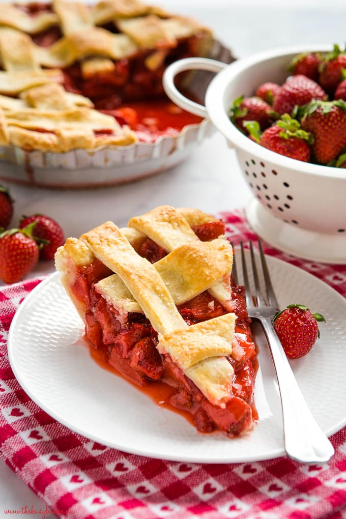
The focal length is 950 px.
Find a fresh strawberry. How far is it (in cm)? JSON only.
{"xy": [284, 138], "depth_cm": 63.1}
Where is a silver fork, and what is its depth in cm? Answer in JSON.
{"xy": [290, 391], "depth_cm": 52.4}
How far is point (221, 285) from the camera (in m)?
0.56
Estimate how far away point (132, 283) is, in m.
0.55
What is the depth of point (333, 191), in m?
0.62
